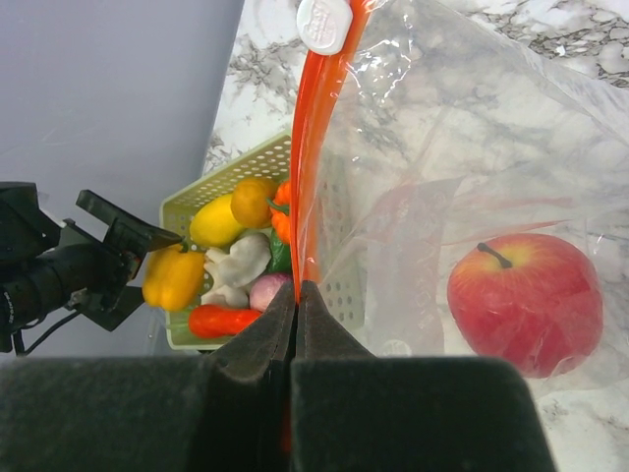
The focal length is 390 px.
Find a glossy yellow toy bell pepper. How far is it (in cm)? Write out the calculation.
Position in the image: (173, 279)
Edge pixels: (164, 309), (182, 246)
Size in pixels = sqrt((182 - 164)^2 + (309 - 246)^2) = 66 px
Actual size: about 8.3 cm
Distance from the camera = focal length * actual size / size in pixels = 390 * 8.3 / 66 = 49.0 cm
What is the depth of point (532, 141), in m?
0.305
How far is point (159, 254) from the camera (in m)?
0.483
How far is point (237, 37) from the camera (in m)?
0.587
